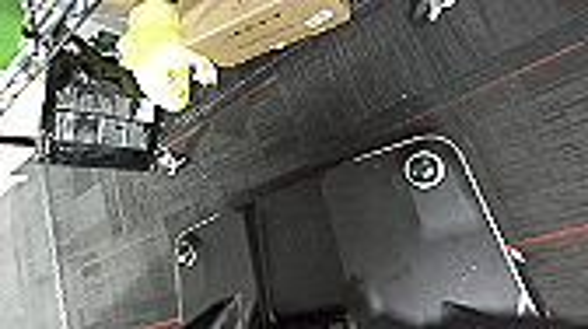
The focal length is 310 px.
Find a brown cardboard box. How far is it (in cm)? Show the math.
Location: (264, 26)
Edges: (180, 33), (320, 33)
Span in pixels = 320 − 180 = 140 px
Actual span ≈ 28.8 cm
Depth = focal length × actual span ÷ span in pixels = 310 × 28.8 ÷ 140 = 63.8 cm
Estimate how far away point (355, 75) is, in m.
0.806
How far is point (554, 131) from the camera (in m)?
0.607
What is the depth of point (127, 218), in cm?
124.5
